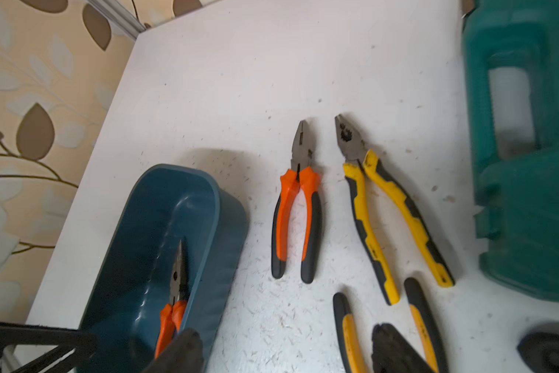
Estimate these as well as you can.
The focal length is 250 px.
Query: Relative to the yellow-handled pliers at (362, 158), is a leftward gripper move in the camera view a move toward or away from it?
A: toward B: away from
Result: B
Query: Hit the green tool case at (554, 220) from its right side, as seen in the image: would it move toward the picture's middle?
A: yes B: no
Result: A
